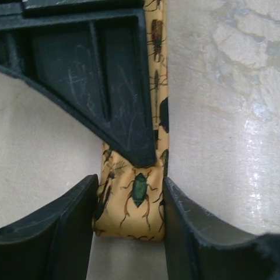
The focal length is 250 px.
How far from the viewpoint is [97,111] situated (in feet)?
0.421

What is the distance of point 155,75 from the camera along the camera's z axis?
6.07 inches

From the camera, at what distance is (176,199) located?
0.105 metres

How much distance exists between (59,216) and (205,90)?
4.93 inches

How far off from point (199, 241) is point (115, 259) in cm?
10.0

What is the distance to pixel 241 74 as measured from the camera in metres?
0.171

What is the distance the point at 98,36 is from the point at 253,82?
10.9 cm

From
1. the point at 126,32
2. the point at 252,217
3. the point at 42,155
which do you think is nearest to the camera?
the point at 126,32

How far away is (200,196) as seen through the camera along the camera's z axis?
0.150 m

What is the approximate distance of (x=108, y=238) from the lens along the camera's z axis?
148 millimetres

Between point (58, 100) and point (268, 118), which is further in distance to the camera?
point (268, 118)

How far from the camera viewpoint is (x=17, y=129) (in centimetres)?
17.5

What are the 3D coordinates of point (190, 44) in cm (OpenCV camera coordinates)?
(3.6, -6.9, 18.1)

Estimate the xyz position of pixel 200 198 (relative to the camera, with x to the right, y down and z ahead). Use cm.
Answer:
(3.6, 3.5, 15.0)

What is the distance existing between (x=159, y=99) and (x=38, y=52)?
0.073 metres

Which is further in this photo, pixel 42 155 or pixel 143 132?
pixel 42 155

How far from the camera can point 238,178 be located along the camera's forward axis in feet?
0.496
